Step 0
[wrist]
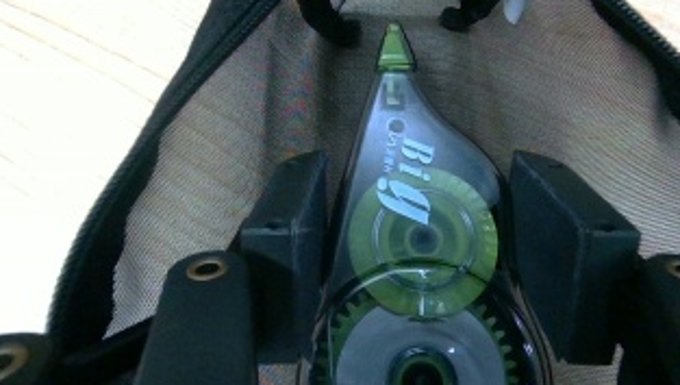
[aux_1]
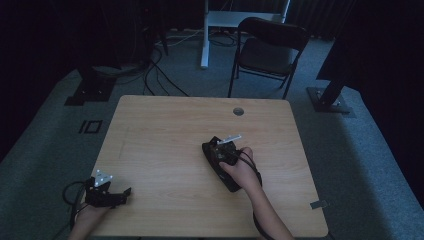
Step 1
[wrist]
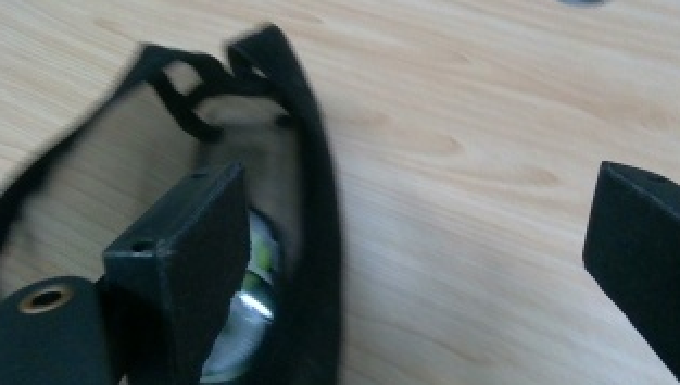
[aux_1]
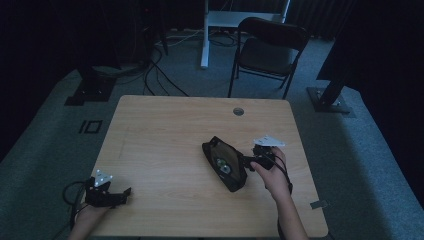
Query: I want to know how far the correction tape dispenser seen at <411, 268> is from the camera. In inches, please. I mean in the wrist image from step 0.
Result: 3.2 inches.
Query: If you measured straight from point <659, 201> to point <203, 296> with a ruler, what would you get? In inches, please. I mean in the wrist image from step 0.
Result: 5.6 inches.
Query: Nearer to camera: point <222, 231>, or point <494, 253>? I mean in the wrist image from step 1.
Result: Point <222, 231>.
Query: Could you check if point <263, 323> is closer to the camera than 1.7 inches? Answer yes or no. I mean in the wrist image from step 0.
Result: No.
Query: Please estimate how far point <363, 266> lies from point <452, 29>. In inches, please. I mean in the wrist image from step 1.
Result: 6.6 inches.
